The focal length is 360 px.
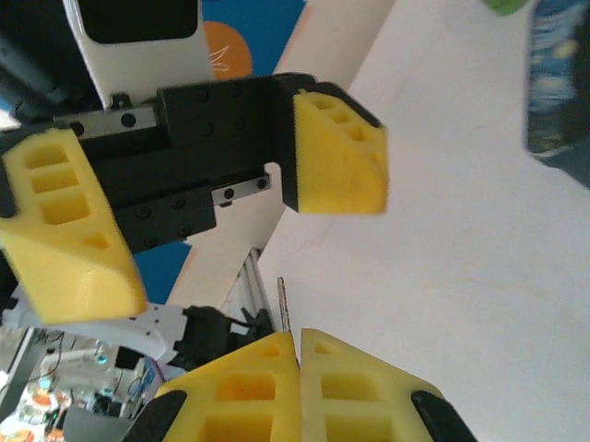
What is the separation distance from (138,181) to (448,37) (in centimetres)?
44.9

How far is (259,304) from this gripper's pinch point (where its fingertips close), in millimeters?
596

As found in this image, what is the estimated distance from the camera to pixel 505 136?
0.32 m

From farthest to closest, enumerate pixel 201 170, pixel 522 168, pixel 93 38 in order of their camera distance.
pixel 522 168 → pixel 201 170 → pixel 93 38

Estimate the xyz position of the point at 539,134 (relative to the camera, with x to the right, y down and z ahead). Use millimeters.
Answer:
(139, -48, 202)

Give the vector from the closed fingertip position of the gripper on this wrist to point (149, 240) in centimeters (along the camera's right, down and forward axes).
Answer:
(-6.6, -2.5, 7.0)

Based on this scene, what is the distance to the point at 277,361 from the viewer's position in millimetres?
75

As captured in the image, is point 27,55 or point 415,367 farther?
point 415,367

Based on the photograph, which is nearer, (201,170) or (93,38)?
(93,38)

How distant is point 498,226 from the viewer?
0.29m

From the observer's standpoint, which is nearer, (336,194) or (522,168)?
(336,194)

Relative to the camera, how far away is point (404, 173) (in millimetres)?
429

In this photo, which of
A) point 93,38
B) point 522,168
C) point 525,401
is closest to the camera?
point 93,38

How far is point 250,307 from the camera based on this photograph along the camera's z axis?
2.327 ft

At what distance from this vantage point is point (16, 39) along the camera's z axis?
169 millimetres

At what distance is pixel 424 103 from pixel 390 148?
0.07 metres

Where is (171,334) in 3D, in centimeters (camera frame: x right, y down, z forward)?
(-15.7, 14.7, 46.6)

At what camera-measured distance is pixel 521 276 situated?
25.8 centimetres

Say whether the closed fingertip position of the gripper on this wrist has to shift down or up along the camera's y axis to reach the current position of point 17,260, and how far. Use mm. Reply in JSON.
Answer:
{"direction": "up", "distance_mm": 24}

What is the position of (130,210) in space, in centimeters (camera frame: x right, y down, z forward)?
(-6.9, -0.4, 15.3)

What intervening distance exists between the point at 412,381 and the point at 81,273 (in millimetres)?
75

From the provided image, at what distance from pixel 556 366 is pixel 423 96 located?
338mm

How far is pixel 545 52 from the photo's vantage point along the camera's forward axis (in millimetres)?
218

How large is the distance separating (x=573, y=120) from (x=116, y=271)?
0.734 feet

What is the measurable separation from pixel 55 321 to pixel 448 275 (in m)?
0.30

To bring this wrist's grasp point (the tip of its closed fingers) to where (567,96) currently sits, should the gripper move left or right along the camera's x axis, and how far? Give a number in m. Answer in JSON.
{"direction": "right", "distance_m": 0.148}

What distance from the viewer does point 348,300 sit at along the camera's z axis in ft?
1.42
